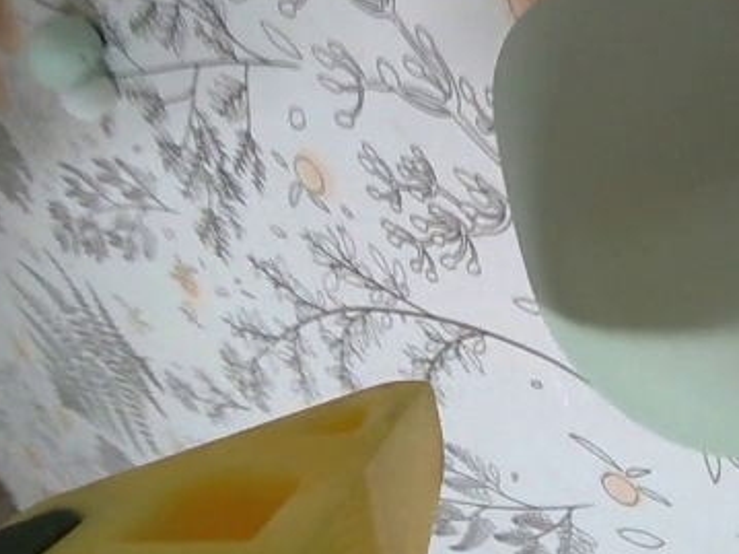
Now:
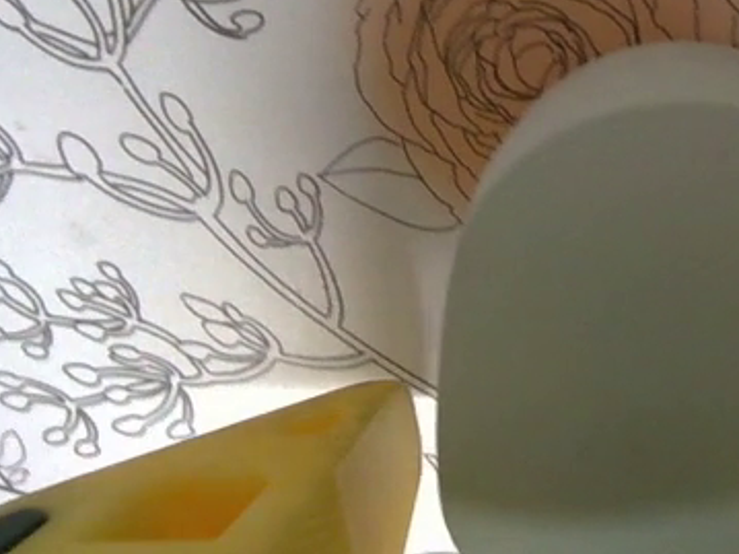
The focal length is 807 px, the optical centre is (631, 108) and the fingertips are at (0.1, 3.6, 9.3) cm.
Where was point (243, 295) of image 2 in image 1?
[484, 169]
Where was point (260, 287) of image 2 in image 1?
[490, 163]
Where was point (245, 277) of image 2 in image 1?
[482, 155]
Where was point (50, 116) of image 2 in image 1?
[371, 49]
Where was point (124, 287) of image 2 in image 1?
[426, 163]
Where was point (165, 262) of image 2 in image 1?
[441, 146]
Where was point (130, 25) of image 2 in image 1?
out of view
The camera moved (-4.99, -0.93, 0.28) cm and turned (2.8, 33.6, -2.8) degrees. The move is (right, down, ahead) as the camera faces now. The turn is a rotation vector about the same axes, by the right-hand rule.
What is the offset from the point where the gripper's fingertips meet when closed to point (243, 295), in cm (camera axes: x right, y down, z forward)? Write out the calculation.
Match in image 1: (484, 169)
Lens distortion: small
Without the rotation = (484, 169) rotated by (-2.8, -33.6, 2.8) degrees = (-155, 215)
Shift in x = -155 - 243 = -398 px
Pixels from centre = -155 - 631 = -786 px
Depth = (focal length * move right - pixels from centre * move ahead) / shift = (807 * (-4.99) - (-786) * 0.28) / (-398) = (-4026.93 - (-220.08)) / (-398) = -3806.85 / (-398) = 9.6 cm
Right of the camera = (x - centre x) * depth / focal length = (243 - 631) * 9.6 / 807 = -4.6 cm
Down from the camera = (y - centre y) * depth / focal length = (295 - 108) * 9.6 / 807 = 2.2 cm
From the fingertips = (right, down, depth) - fingertips = (-4.6, 2.2, 9.6) - (0.1, 3.6, 9.3) = (-4.7, -1.4, 0.3) cm
Between the fingers? maybe
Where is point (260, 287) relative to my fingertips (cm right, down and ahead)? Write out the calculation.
Match in image 1: (490, 163)
Lens distortion: small
Without the rotation = (490, 163) rotated by (-2.8, -33.6, 2.8) degrees = (-143, 207)
Shift in x = -143 - 260 = -403 px
Pixels from centre = -143 - 631 = -774 px
Depth = (focal length * move right - pixels from centre * move ahead) / shift = (807 * (-4.99) - (-774) * 0.28) / (-403) = (-4026.93 - (-216.72)) / (-403) = -3810.21 / (-403) = 9.5 cm
Right of the camera = (x - centre x) * depth / focal length = (260 - 631) * 9.5 / 807 = -4.4 cm
Down from the camera = (y - centre y) * depth / focal length = (287 - 108) * 9.5 / 807 = 2.1 cm
From the fingertips = (right, down, depth) - fingertips = (-4.4, 2.1, 9.5) - (0.1, 3.6, 9.3) = (-4.5, -1.5, 0.2) cm
Between the fingers? maybe
